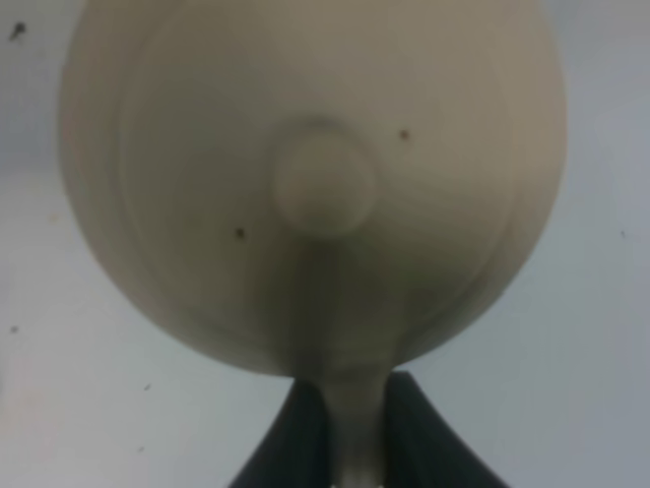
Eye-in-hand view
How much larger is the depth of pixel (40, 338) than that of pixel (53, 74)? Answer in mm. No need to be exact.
64 mm.
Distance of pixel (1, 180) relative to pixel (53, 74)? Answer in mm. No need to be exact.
32 mm.
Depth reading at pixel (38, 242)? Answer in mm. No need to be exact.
187 mm.
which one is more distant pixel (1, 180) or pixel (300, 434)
Pixel (1, 180).
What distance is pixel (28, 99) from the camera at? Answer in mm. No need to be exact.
154 mm.
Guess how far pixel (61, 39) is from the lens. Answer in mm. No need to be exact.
150 mm.
